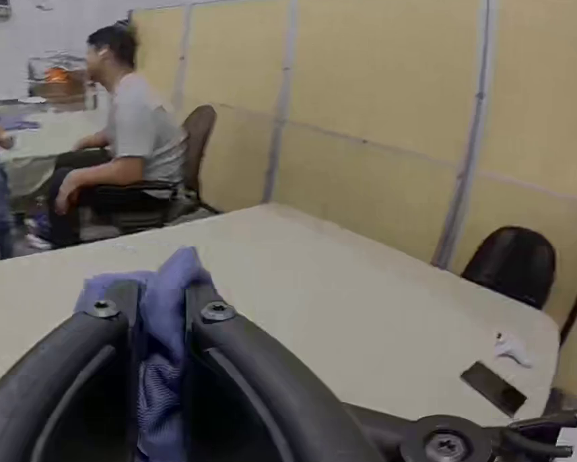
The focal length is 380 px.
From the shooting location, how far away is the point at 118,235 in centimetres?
148.3

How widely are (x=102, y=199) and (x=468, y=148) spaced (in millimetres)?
1406

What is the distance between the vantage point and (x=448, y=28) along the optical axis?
1.271m

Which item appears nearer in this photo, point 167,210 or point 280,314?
point 280,314

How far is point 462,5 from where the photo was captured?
120.5 centimetres

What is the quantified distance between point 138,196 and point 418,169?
3.708ft

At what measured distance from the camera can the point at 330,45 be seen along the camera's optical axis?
1.641 m

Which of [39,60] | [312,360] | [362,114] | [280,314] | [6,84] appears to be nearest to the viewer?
[312,360]

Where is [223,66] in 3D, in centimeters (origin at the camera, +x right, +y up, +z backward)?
(-37.3, 99.4, -215.4)

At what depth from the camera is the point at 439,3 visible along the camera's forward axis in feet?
4.132

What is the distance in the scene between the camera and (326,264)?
46.74 inches

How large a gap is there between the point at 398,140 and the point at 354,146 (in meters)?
0.221

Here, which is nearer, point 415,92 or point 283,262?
point 283,262

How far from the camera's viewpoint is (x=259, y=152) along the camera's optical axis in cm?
209.1

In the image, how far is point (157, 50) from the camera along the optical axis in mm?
2595

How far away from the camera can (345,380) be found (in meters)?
0.777

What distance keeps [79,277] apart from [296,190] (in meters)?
1.256

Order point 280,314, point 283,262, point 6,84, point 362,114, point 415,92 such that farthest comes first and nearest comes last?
point 6,84 > point 362,114 > point 415,92 > point 283,262 > point 280,314

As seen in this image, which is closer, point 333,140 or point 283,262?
point 283,262

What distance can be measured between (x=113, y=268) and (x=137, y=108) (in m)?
0.662

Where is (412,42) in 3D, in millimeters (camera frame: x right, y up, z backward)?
(537, 700, -1386)

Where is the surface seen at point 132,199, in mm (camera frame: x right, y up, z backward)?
(-616, 114, -1447)

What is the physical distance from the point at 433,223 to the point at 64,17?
7.225 metres
